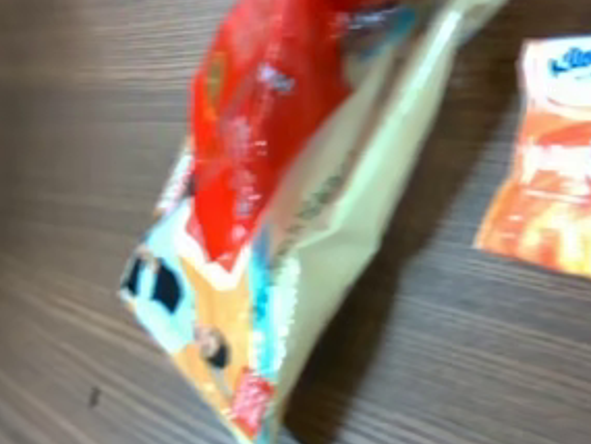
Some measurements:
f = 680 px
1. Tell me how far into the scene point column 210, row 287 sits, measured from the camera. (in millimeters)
285mm.
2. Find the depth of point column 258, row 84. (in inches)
9.1in.
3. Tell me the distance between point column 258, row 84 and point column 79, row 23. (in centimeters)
24.4cm.
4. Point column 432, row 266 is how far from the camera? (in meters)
0.267m.
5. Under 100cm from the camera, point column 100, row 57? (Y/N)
Y.
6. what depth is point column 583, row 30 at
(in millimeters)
241mm.
